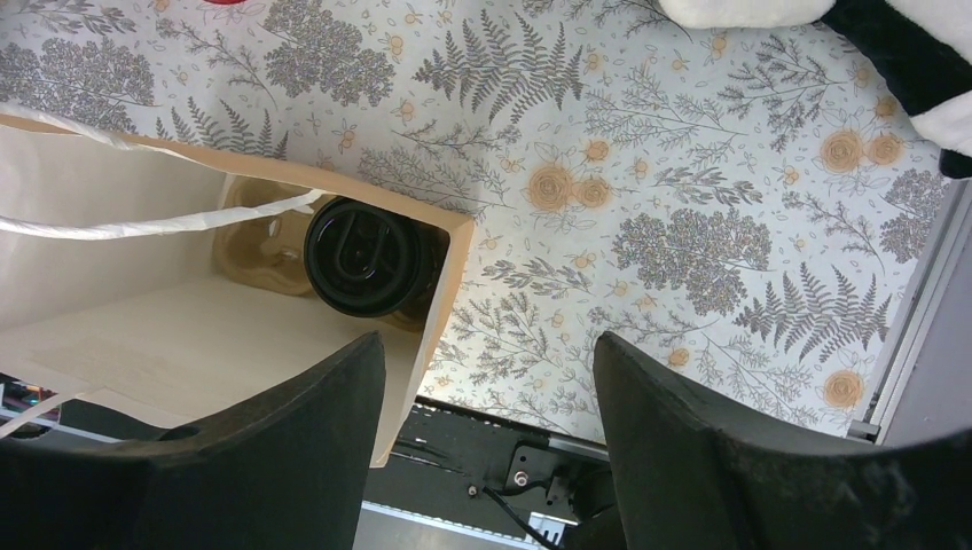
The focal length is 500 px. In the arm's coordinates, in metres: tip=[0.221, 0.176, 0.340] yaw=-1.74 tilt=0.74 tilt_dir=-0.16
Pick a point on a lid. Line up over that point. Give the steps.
Lid: at (366, 246)
Where the gripper would land: (495, 253)
Gap right in the image ≈ -0.088 m
Gap up in the image ≈ 0.016 m
Image right, in the arm's axes = (cos(yaw), sin(yaw)) = (cos(-1.74), sin(-1.74)) = (-0.168, -0.986)
Image up, in the arm's axes = (-sin(yaw), cos(yaw)) = (0.986, -0.168)
Move = gap right · image right + gap up · image up = -0.088 · (-0.168, -0.986) + 0.016 · (0.986, -0.168) = (0.031, 0.084) m
Goal = tip + move = (0.221, 0.176) + (0.031, 0.084) = (0.252, 0.260) m
Distance to move = √(0.031² + 0.084²) = 0.090 m
Already lined up (within 0.02 m)? 0.090 ≥ 0.02, so no
